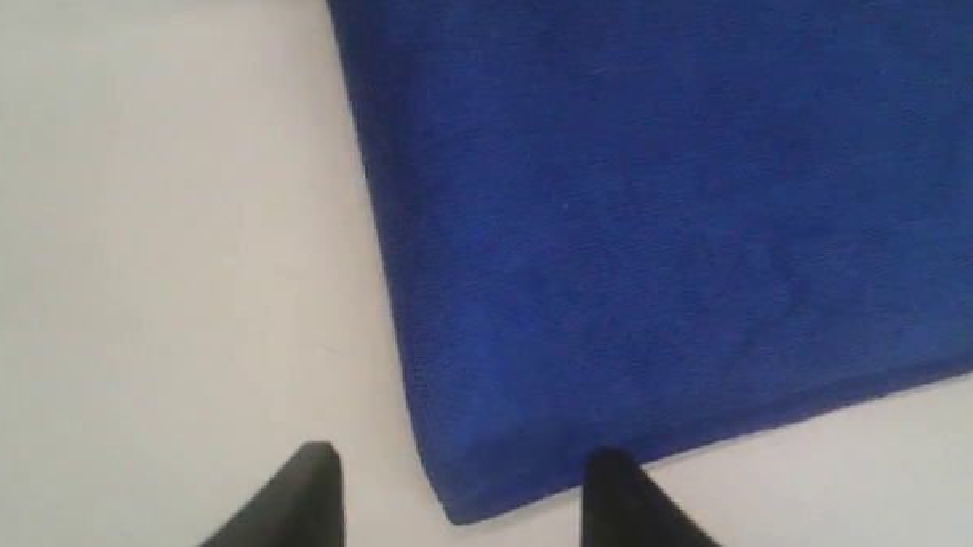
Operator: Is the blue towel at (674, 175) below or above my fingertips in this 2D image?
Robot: In the 2D image, the blue towel at (674, 175) is above the fingertips.
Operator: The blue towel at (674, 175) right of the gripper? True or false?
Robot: True.
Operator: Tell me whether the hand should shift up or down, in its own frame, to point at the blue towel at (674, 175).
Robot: You'd move up.
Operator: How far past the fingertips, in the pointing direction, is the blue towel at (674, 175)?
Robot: Still 82 mm.
